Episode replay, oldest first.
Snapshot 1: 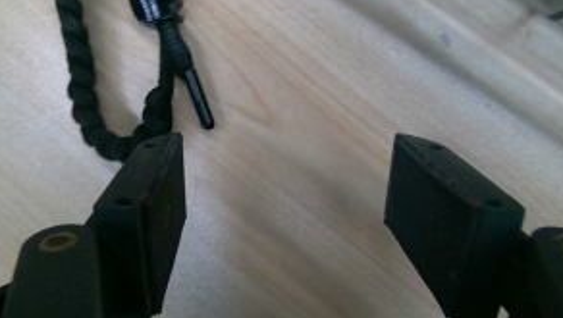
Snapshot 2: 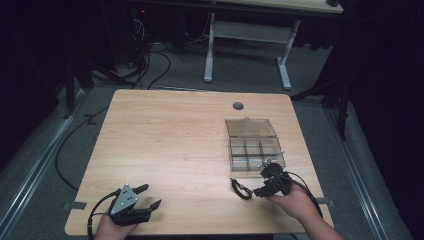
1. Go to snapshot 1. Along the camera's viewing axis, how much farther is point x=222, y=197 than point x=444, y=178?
4.7 cm
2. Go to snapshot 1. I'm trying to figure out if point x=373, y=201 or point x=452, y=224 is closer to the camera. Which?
point x=452, y=224
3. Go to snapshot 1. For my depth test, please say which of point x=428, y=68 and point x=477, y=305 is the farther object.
point x=428, y=68
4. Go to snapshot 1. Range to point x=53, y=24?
12.4 cm
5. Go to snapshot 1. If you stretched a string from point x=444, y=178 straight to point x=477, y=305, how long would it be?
2.3 cm
